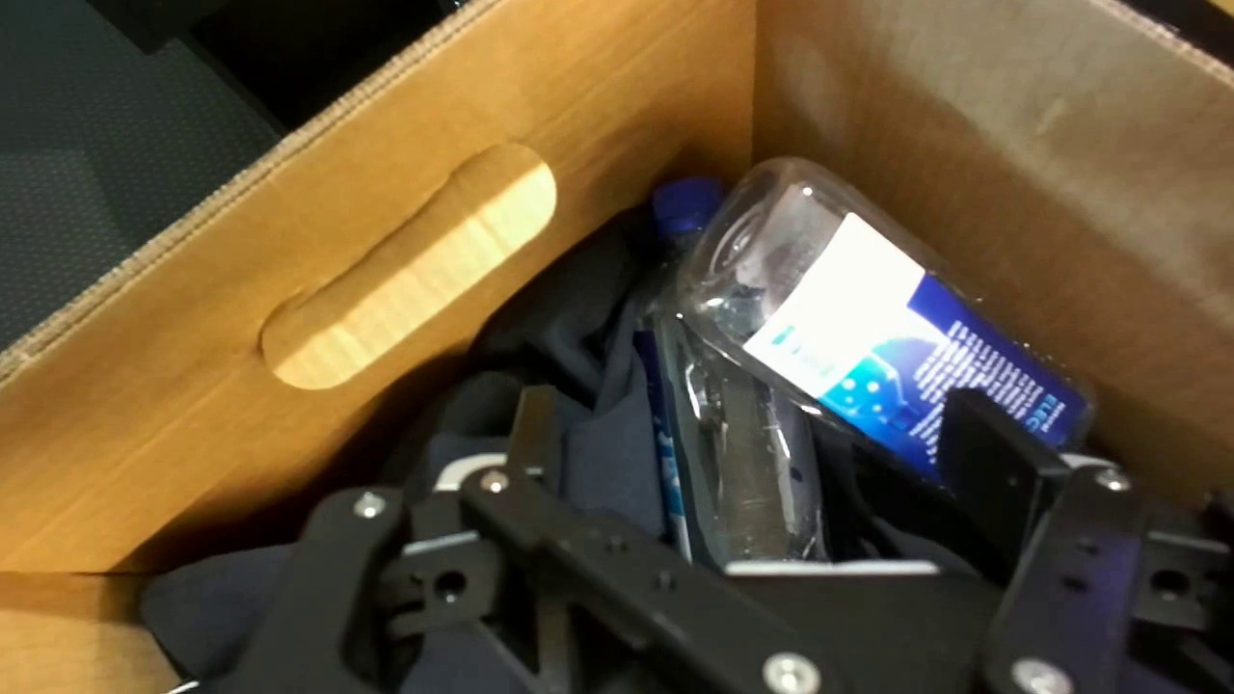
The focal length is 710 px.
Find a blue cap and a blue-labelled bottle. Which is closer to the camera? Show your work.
Blue cap: pixel (687, 200), depth ≈ 28.4 cm
Blue-labelled bottle: pixel (816, 297), depth ≈ 20.2 cm
Compare the depths: 20.2 < 28.4
Closer to the camera: blue-labelled bottle
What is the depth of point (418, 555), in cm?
10.9
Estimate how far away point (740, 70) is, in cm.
27.8
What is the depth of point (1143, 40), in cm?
15.0
